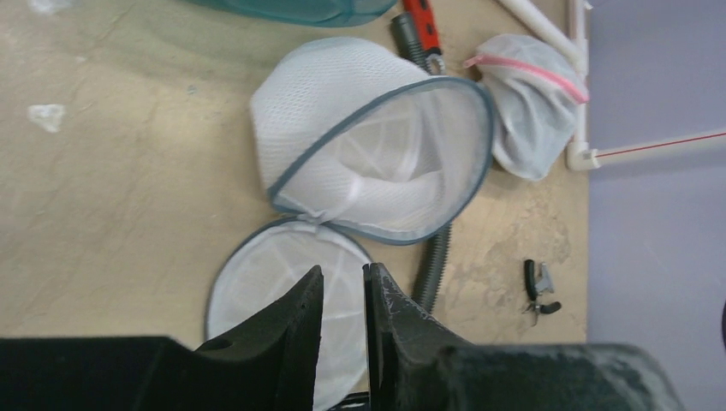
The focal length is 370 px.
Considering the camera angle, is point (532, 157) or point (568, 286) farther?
point (568, 286)

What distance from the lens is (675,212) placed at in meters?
0.615

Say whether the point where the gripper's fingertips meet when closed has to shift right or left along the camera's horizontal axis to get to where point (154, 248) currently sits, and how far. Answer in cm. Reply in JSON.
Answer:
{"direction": "left", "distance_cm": 13.7}

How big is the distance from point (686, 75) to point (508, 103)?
47.8 centimetres

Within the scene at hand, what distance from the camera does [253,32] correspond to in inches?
11.80

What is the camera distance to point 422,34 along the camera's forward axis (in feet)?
1.336

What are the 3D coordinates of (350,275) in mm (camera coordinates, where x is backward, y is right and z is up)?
(-337, -16, -60)

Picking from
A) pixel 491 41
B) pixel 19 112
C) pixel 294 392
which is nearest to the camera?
pixel 294 392

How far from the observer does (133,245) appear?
0.239m

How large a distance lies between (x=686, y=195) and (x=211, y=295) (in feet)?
2.410

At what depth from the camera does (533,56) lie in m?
0.408

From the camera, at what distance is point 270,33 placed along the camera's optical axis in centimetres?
30.9

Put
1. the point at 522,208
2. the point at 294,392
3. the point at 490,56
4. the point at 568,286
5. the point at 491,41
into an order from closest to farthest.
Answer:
1. the point at 294,392
2. the point at 490,56
3. the point at 491,41
4. the point at 522,208
5. the point at 568,286

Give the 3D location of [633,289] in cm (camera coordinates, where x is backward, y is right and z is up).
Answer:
(-63.7, 46.3, -14.1)

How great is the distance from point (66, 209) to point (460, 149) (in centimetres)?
27.6

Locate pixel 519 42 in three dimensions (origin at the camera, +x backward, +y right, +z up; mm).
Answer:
(-426, 176, 194)

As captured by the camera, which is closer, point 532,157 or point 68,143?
point 68,143

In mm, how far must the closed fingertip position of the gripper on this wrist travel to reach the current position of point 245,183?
171

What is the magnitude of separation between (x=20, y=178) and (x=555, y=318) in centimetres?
64.6

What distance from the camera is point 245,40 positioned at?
295mm

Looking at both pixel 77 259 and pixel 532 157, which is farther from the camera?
pixel 532 157

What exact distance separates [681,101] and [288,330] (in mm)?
822

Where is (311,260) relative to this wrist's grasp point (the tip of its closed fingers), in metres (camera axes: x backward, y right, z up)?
(-0.170, -0.042, -0.020)

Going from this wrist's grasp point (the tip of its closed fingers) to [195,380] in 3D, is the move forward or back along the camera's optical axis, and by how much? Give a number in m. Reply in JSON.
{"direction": "back", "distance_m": 0.105}

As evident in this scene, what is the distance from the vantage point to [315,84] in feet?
0.845

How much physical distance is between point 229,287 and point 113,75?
0.163 metres

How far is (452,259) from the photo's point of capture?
1.432 ft
